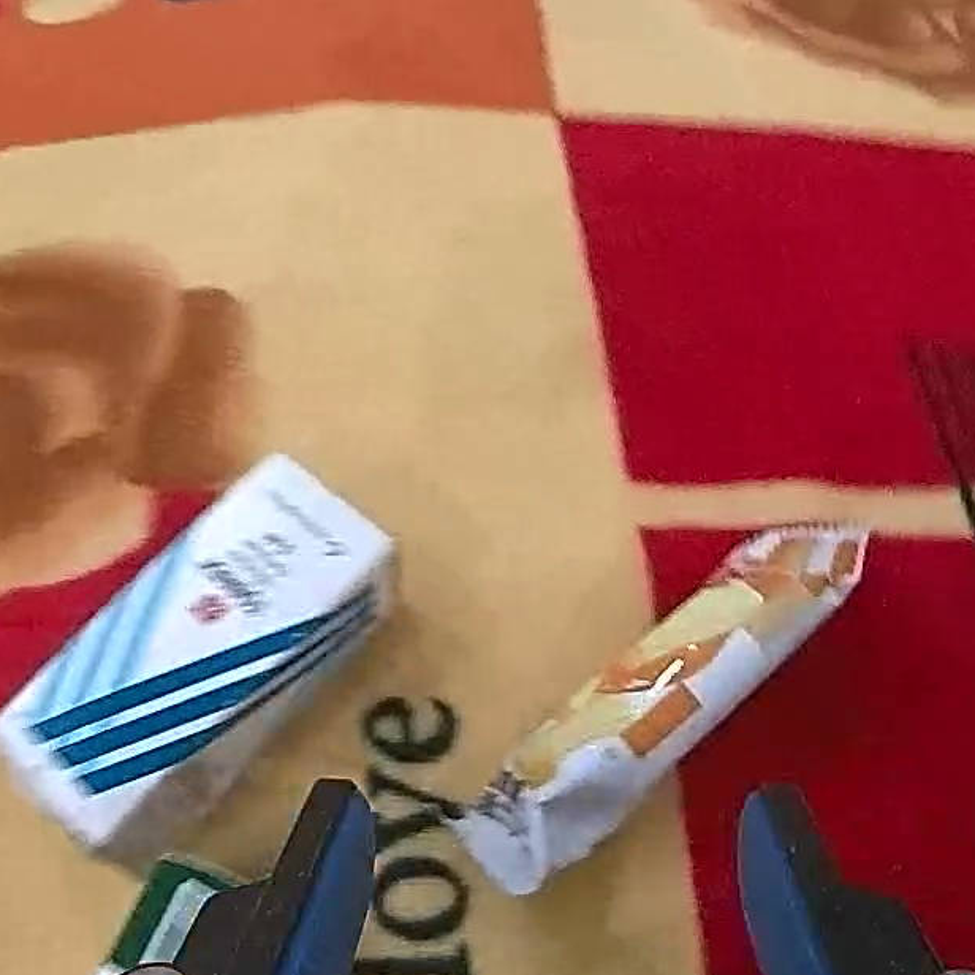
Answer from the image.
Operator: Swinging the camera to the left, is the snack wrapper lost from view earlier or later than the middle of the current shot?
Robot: earlier
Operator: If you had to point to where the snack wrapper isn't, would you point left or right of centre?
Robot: left
